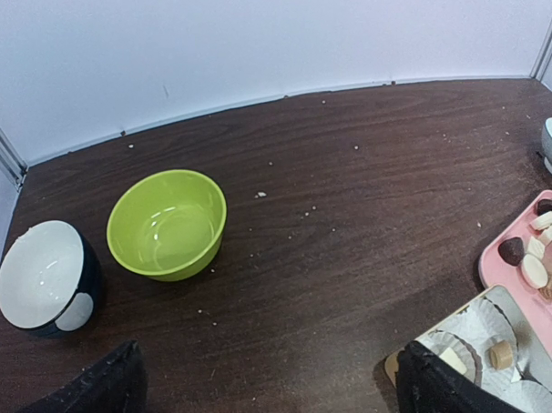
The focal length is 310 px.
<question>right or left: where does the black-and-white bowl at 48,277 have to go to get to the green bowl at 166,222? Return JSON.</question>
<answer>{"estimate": "right"}</answer>
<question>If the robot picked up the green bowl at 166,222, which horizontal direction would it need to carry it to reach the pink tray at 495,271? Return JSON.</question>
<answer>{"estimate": "right"}</answer>
